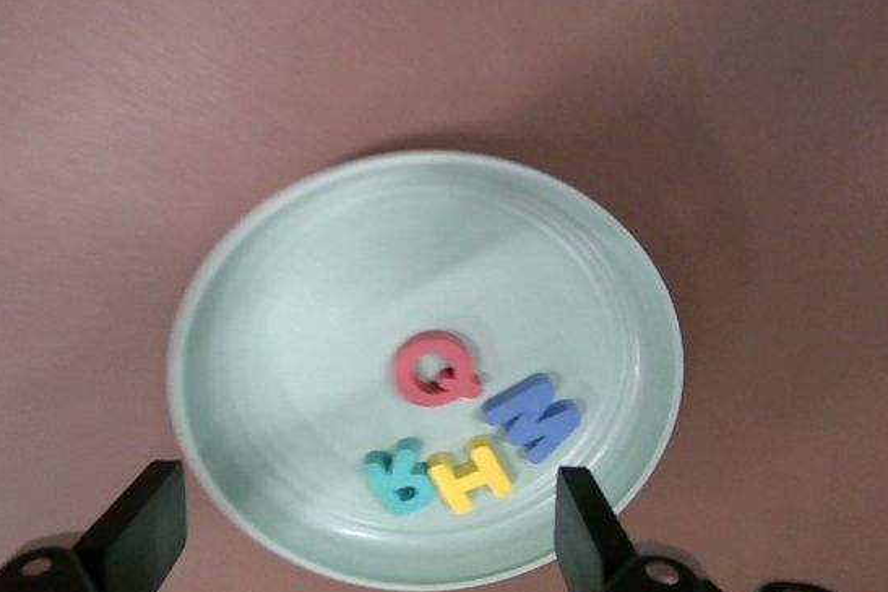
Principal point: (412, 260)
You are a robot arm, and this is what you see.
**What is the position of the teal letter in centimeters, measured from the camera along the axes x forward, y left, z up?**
(28.1, 0.6, -9.8)

